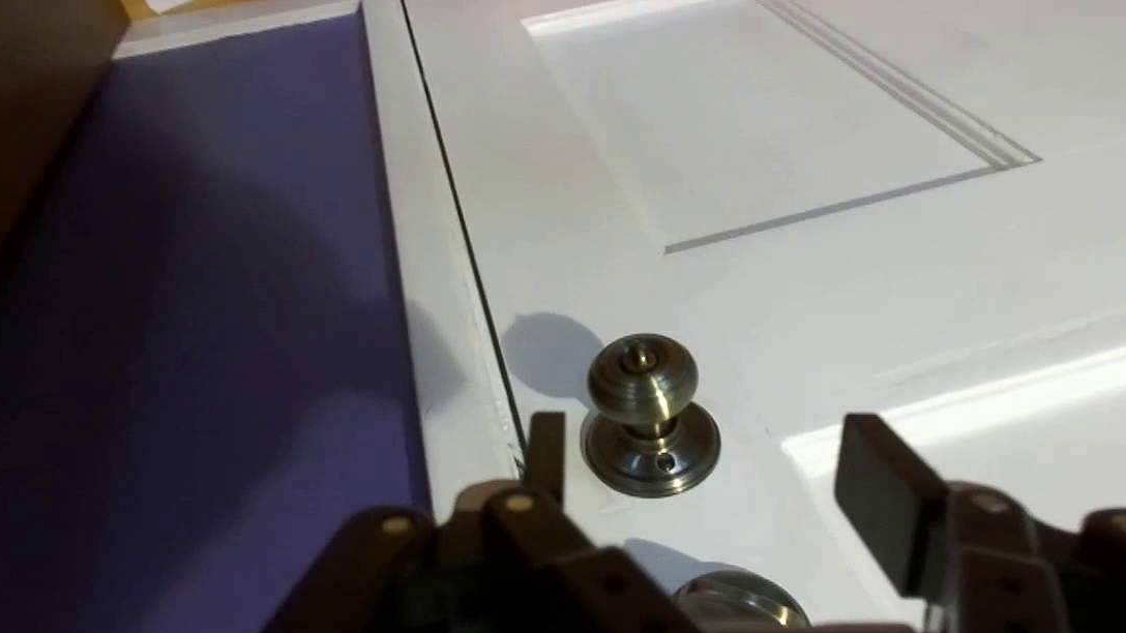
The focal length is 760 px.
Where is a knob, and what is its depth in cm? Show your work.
Position in the image: (651, 432)
Endpoints: (651, 334), (651, 496)
Apparent size = 496 - 334 = 162 px
Real size ≈ 7.9 cm
Depth = focal length * real size / apparent size = 760 * 7.9 / 162 = 37.1 cm
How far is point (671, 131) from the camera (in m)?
0.666
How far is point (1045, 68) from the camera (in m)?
0.641
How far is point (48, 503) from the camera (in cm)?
42.1
